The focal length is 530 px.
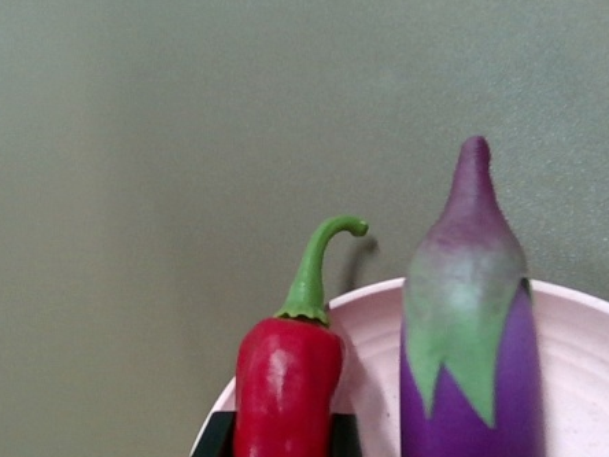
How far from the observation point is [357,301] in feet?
0.584

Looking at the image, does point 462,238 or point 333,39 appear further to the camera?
point 333,39

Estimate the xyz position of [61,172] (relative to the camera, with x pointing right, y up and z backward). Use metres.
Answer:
(-0.132, 0.030, -0.292)

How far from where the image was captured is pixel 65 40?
1.029 feet

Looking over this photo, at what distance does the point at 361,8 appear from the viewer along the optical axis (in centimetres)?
22.7

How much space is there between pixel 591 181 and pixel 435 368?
0.083m

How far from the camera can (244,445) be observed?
0.134 metres

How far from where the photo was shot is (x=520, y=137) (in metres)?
0.185

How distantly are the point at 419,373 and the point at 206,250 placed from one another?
0.120 meters

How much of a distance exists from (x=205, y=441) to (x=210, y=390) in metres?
0.083

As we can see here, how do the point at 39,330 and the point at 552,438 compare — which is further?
the point at 39,330

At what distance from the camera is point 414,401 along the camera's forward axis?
0.491 ft

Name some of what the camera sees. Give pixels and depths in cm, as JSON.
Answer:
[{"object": "red chili pepper", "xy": [283, 423], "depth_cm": 13.3}, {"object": "purple eggplant", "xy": [471, 353], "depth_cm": 14.4}]

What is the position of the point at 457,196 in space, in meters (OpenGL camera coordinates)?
(0.053, 0.011, -0.184)

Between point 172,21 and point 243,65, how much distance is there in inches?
2.21

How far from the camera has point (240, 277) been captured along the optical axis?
22.6 cm

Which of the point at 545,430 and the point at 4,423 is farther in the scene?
the point at 4,423

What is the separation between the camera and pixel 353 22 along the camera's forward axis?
227 millimetres
